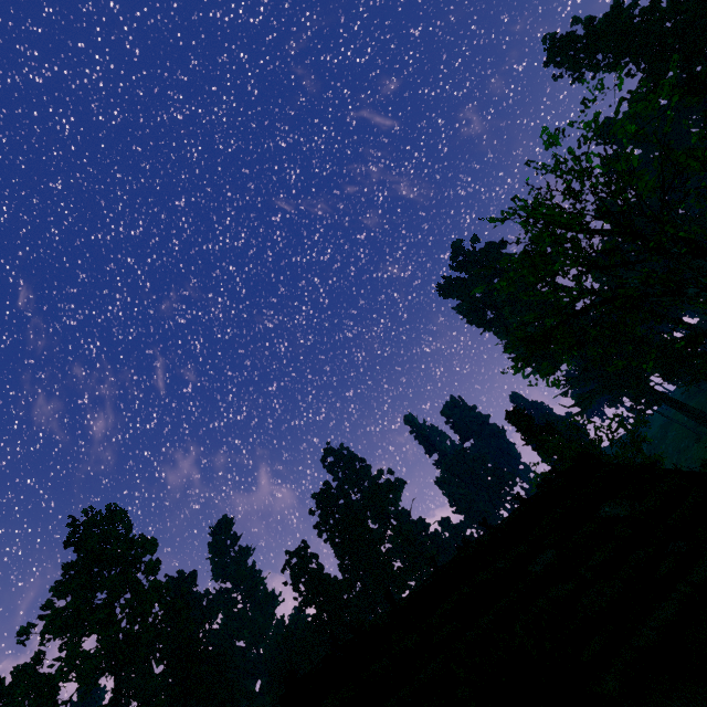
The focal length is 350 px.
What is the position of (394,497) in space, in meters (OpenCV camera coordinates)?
(8.54, 29.72, 72.88)

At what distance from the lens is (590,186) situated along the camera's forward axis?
436 inches

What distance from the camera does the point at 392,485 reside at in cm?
6862

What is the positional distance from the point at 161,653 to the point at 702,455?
93676 mm

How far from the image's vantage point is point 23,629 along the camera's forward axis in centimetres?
4247

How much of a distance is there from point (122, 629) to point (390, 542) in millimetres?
48556

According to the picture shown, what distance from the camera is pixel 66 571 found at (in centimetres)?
4969

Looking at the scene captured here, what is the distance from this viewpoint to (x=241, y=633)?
3066 inches

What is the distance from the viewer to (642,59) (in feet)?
177

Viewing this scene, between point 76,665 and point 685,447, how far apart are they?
342 feet

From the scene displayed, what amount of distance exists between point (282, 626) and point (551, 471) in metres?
89.8

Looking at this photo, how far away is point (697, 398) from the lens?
77.6m

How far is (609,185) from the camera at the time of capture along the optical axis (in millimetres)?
15062

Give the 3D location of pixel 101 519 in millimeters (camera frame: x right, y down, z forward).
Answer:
(-41728, 27484, 58438)

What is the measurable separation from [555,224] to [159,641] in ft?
232

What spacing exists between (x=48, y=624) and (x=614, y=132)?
229 feet

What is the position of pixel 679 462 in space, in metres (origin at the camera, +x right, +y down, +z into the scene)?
(65.68, 21.89, 71.12)

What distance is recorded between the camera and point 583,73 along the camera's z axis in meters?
58.1
